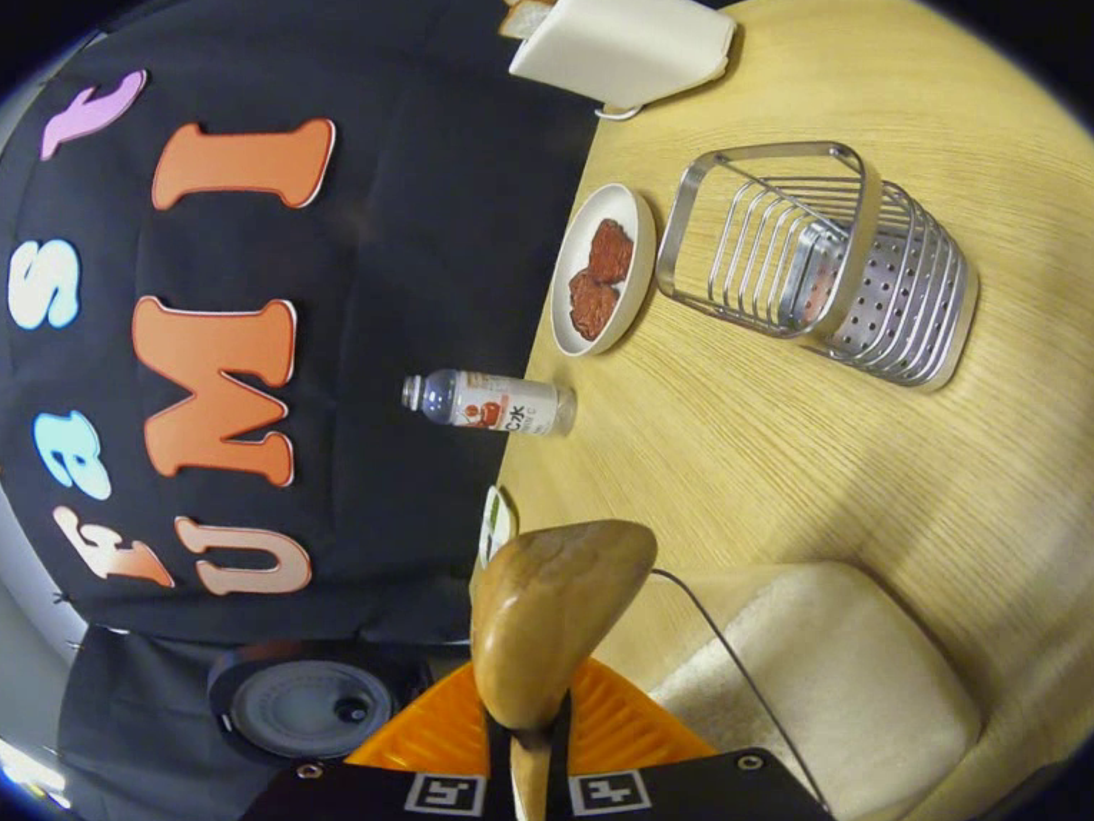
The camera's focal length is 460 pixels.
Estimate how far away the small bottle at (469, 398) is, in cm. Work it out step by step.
Real size ≈ 17.9 cm
Endpoints: (404, 390), (574, 413)
Apparent size = √((574 − 404)² + (413 − 390)²) = 172 px
Depth = focal length × real size ÷ apparent size = 460 × 17.9 ÷ 172 = 47.9 cm
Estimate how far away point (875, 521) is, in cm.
15.5
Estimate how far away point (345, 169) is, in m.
0.492
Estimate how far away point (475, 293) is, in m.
0.642
